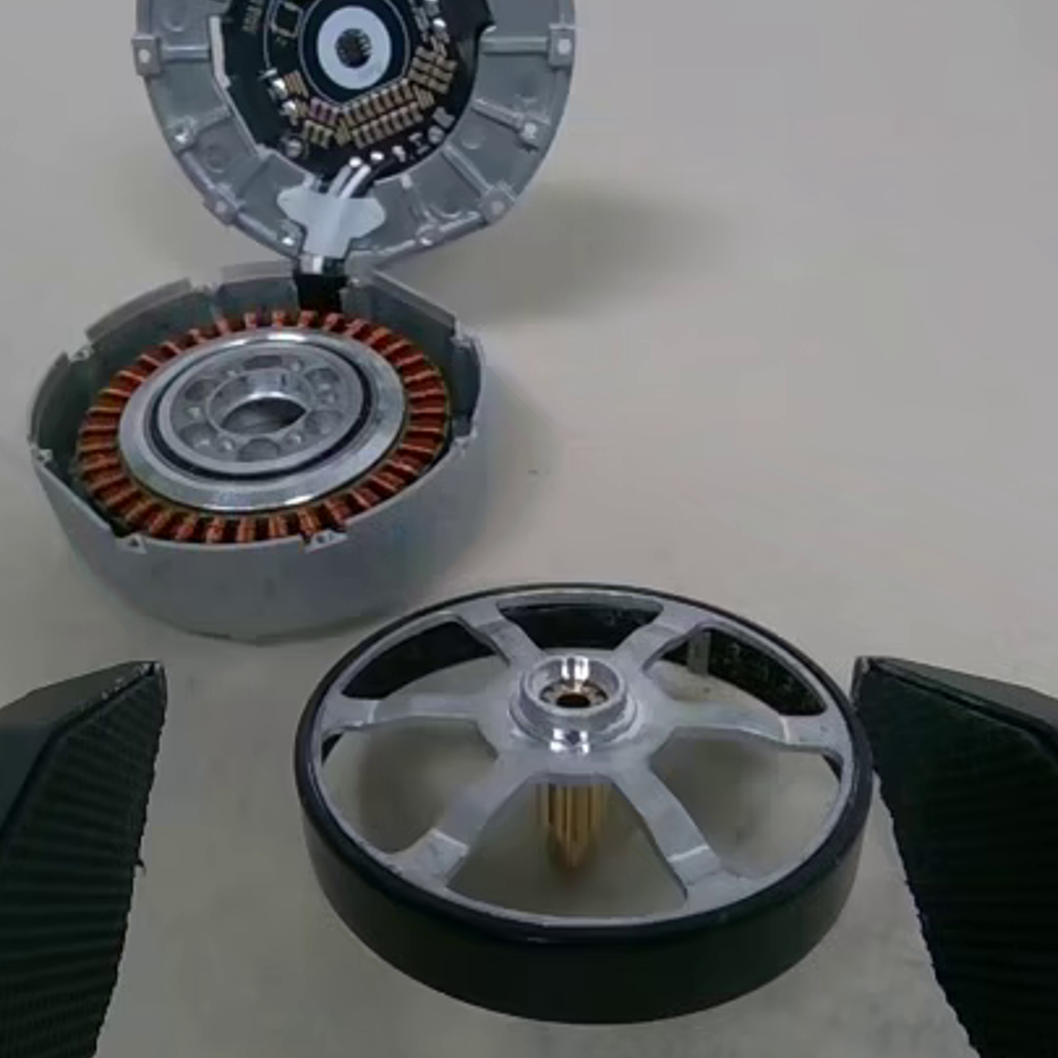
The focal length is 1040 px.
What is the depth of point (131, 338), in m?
0.239
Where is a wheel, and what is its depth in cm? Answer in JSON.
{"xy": [607, 704], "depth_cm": 15.2}
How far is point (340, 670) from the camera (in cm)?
17.4
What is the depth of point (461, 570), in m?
0.217
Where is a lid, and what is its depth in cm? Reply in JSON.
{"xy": [359, 103], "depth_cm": 22.9}
